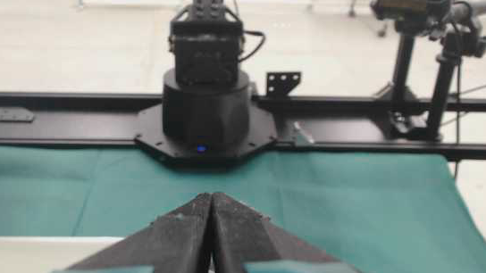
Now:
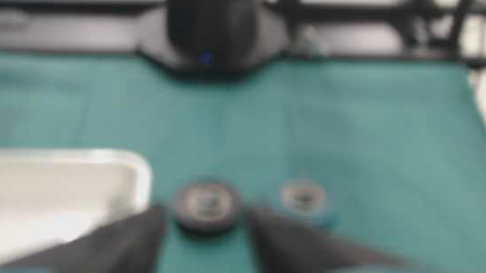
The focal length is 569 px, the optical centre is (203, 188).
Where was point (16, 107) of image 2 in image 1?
[19, 196]
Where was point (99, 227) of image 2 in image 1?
moved
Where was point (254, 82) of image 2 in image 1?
[246, 171]
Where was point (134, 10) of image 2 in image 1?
[133, 105]
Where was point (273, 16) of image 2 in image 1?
[263, 110]
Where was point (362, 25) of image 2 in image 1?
[346, 118]
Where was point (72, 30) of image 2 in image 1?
[74, 125]
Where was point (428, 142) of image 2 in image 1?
[413, 225]
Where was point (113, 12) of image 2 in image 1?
[113, 108]
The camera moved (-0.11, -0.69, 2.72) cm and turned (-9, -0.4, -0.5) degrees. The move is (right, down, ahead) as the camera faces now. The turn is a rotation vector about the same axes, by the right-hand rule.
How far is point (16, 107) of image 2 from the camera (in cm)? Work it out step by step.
In image 1: (19, 196)
Lens distortion: small
With the camera's turn undone = (19, 196) rotated by (9, 0.4, 0.5) degrees = (22, 105)
Shift in x = 22 - 16 = 6 px, too small to triangulate
Depth by eye ~ 67.3 cm
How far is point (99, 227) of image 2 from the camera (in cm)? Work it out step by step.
In image 1: it moved, so can't triangulate
Depth by eye ~ 15.9 cm
